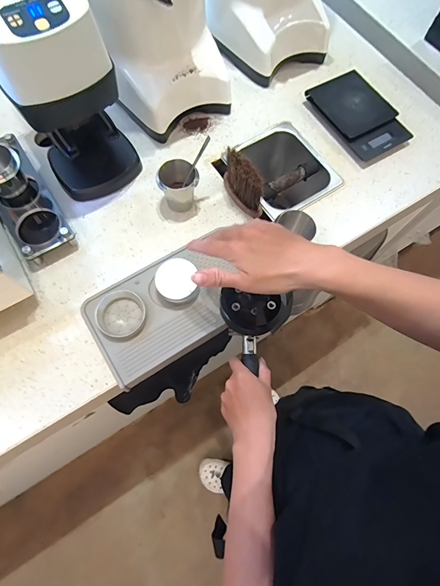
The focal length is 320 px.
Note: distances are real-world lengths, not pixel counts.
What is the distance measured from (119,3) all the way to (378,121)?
46.8cm

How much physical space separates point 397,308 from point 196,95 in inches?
19.53

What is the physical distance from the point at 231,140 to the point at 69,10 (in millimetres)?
318

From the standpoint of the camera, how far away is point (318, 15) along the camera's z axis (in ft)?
2.044

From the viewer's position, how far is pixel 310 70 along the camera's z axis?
659 mm

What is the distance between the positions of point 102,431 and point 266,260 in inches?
42.67

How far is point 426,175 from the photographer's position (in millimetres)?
581

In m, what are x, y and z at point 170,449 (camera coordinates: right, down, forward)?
(-0.181, 0.573, 1.170)

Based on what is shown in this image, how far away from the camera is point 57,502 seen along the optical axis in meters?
1.063

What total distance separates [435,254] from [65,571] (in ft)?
5.886

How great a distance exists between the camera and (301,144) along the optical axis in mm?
598

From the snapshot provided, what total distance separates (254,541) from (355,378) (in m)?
1.109

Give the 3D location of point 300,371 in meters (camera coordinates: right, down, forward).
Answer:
(0.313, 0.308, 1.249)

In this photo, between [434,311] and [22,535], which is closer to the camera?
[434,311]

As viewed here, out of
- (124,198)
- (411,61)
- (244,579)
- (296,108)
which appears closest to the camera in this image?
(244,579)

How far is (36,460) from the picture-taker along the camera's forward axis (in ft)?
3.348

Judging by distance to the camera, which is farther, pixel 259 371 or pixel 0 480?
pixel 0 480

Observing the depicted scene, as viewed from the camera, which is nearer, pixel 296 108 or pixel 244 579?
pixel 244 579

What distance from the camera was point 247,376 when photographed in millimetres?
418

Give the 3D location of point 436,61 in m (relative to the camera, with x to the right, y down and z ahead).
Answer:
(0.463, -0.494, 0.683)

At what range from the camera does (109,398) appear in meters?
0.523

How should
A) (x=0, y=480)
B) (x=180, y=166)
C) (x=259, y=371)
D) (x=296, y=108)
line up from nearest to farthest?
(x=259, y=371) → (x=180, y=166) → (x=296, y=108) → (x=0, y=480)

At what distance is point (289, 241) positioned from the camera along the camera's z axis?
0.308 m
